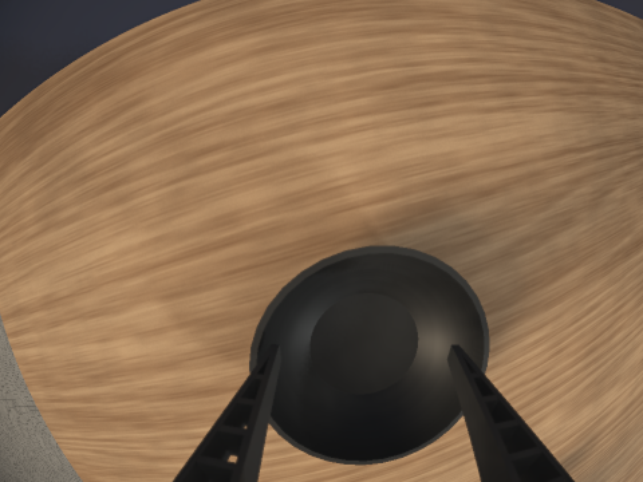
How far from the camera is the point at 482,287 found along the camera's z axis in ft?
0.52

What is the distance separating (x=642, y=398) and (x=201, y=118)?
1.614 ft

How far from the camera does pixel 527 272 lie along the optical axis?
160 mm

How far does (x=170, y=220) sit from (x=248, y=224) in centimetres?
4.3

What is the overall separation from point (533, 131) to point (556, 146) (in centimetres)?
2.2

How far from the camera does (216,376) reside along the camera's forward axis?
0.15 m

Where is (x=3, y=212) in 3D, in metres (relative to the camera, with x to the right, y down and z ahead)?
(-0.241, -0.021, 0.143)

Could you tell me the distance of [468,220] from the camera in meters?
0.16

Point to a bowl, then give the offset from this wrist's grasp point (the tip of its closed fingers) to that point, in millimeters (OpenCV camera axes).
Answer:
(370, 354), offset (8, 14, 37)

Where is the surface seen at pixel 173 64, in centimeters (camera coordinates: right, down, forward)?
(-8.8, -10.2, 14.6)

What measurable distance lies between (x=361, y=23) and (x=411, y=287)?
153mm

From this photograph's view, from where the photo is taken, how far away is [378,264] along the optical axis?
13.7cm

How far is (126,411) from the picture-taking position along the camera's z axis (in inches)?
6.02

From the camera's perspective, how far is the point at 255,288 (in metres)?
0.15

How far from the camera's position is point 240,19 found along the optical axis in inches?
5.78
